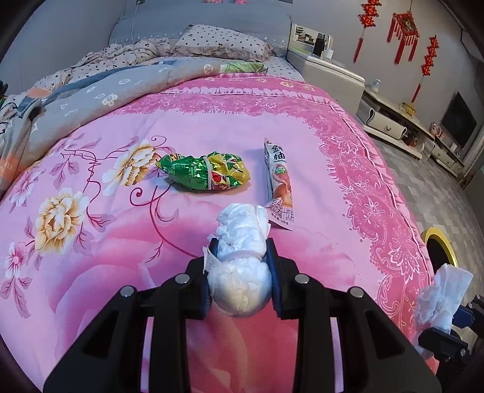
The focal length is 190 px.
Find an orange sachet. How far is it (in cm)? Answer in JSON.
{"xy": [279, 184], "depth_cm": 20.7}
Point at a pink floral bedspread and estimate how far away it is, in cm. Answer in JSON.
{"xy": [211, 120], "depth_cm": 33.0}
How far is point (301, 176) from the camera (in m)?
0.25
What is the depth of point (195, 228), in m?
0.18
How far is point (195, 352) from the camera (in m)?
0.10
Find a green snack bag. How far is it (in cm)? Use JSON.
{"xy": [205, 172], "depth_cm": 19.8}
